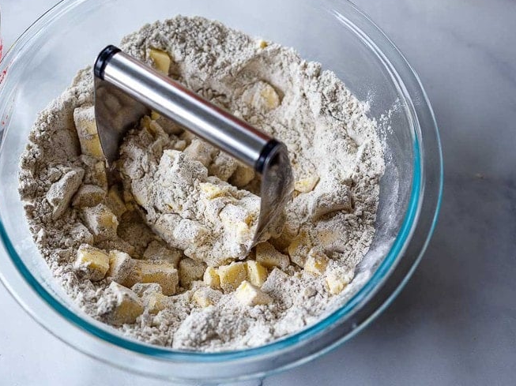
The estimated length of the stainless steel handle at 185,107 is 10 cm.
The object referred to as the butter cube at 88,132 is roughly 3 cm long.
The Euclidean distance from the butter cube at 88,132 to the pastry blender metal blade at 189,117 measures 9 cm.
